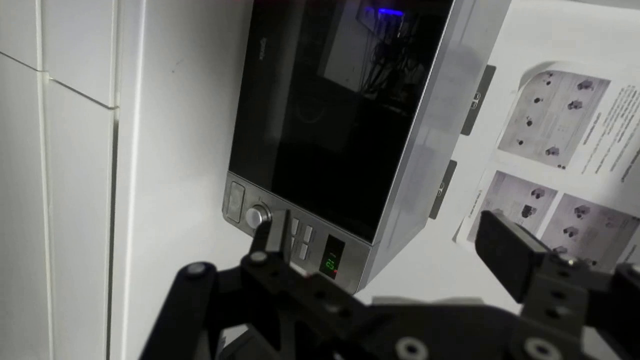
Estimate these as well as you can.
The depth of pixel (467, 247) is 75.0 cm.
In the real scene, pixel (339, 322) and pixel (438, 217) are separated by 72.6 cm, point to point.
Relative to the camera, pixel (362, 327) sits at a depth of 8.2 cm.
